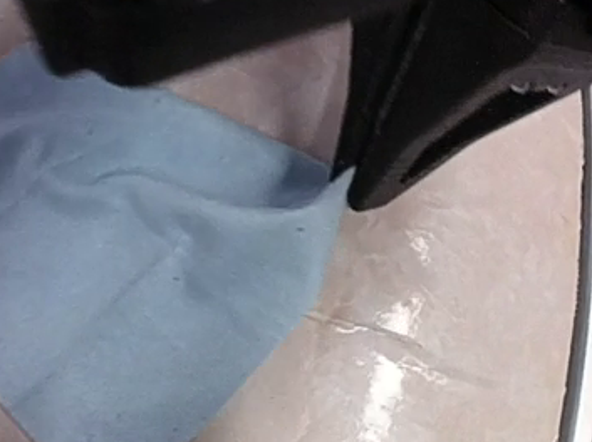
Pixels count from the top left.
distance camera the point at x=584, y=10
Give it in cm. 8.9 cm
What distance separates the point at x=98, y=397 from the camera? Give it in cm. 15.4 cm
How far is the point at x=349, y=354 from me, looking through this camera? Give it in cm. 17.5 cm
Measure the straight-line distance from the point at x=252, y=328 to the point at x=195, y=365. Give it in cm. 2.0 cm
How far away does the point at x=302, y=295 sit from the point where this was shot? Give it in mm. 177 mm
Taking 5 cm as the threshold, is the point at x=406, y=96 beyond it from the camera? yes
